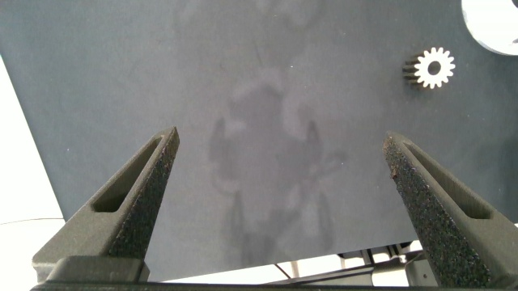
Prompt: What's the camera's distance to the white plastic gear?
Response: 27.5 centimetres

